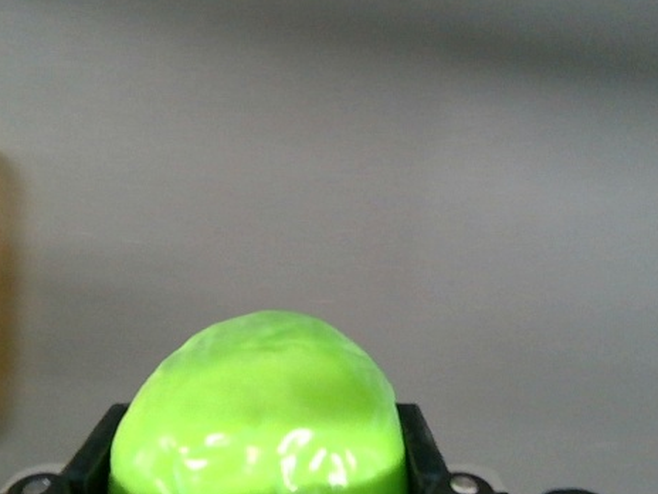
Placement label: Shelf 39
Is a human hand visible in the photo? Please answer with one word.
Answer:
No
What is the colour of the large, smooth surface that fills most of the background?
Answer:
The background surface is grey.
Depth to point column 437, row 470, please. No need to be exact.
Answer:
roughly 12cm
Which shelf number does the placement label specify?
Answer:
The placement label specifies shelf 39.
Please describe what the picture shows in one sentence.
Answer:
The picture shows a shiny, rounded bright green object at the bottom edge, with black gripper parts on either side of it, in front of a plain grey surface.
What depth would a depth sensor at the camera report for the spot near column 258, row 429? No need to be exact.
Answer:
roughly 11cm
